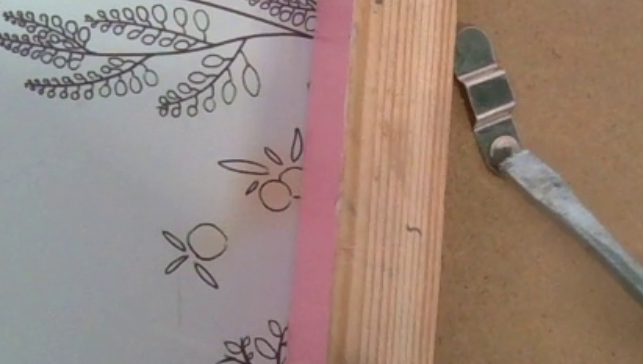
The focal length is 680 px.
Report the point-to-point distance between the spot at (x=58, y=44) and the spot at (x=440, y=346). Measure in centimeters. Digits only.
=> 7.3
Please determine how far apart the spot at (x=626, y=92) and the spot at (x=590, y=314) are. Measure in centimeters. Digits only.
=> 3.9
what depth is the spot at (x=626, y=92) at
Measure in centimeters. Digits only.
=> 11.8
